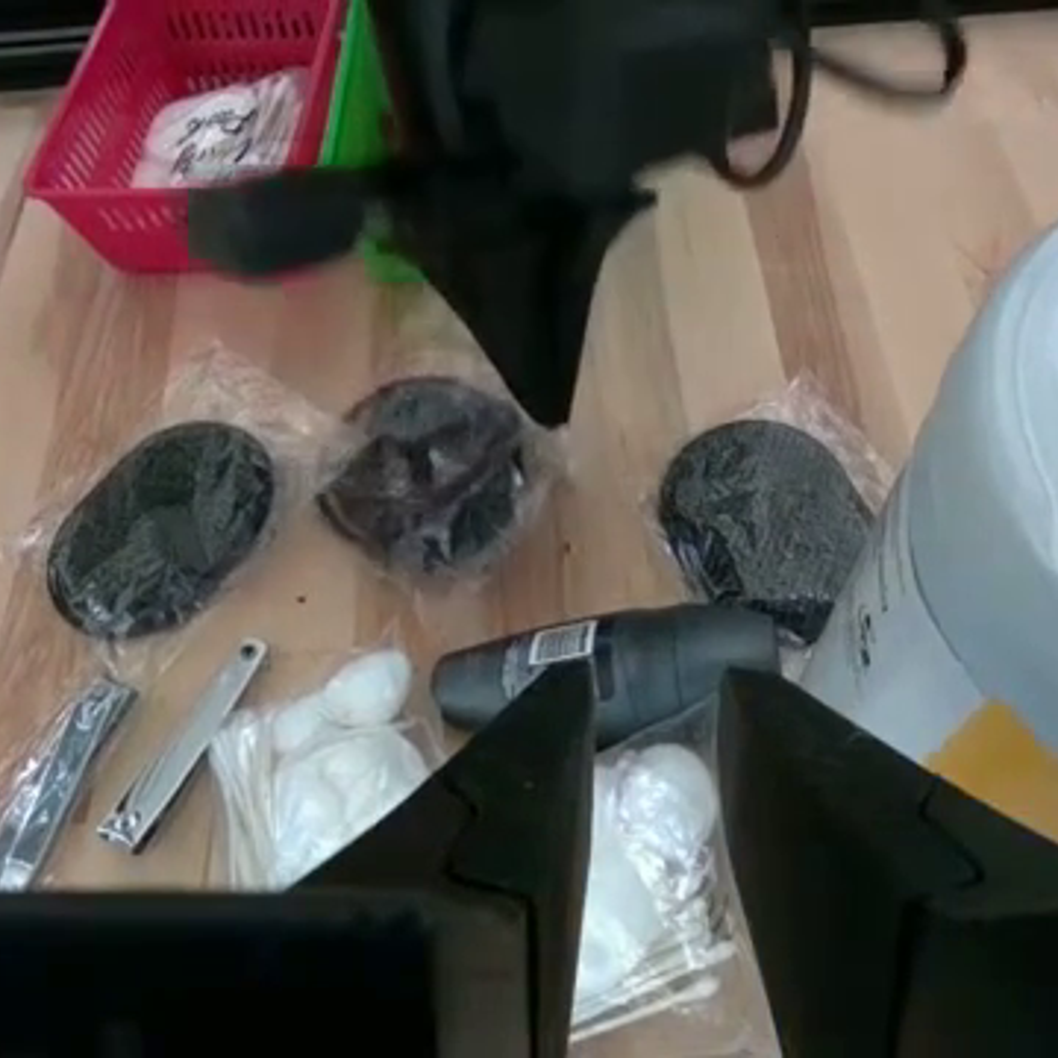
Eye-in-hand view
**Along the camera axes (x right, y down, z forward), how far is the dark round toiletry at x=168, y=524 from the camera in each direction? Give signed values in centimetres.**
(-15.2, -0.3, 36.3)

